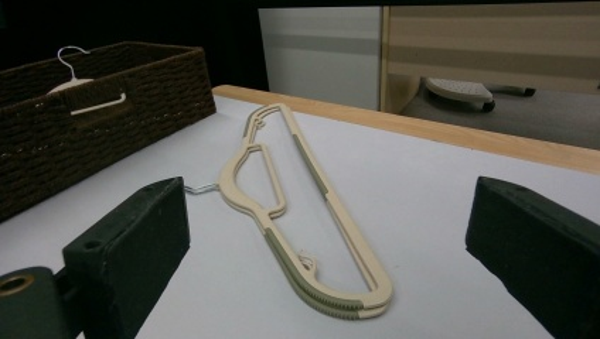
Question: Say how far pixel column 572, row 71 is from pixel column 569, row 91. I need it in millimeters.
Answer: roughly 75mm

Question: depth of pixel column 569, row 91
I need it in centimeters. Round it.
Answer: roughly 113cm

